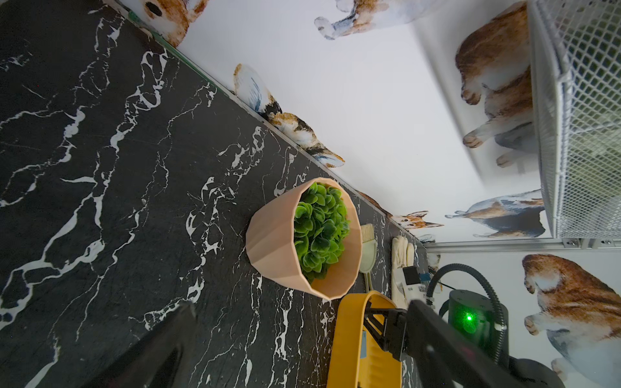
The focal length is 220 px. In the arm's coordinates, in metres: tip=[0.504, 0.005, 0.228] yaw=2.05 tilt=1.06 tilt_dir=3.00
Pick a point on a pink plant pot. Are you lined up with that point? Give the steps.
Pink plant pot: at (270, 249)
Going straight down, the gripper lands at: (163, 286)
Gap right in the picture ≈ 0.082 m
Gap up in the picture ≈ 0.035 m
Picture right, in the arm's axes = (cos(yaw), sin(yaw)) = (cos(2.05), sin(2.05)) = (-0.461, 0.887)
Picture up, in the arm's axes = (-sin(yaw), cos(yaw)) = (-0.887, -0.461)
Move = gap right · picture right + gap up · picture up = 0.082 · (-0.461, 0.887) + 0.035 · (-0.887, -0.461) = (-0.069, 0.057) m
Goal = tip + move = (0.504, 0.005) + (-0.069, 0.057) = (0.435, 0.062) m
Distance to move = √((-0.069)² + 0.057²) = 0.089 m
Lined up (within 0.02 m)? 0.089 ≥ 0.02, so no
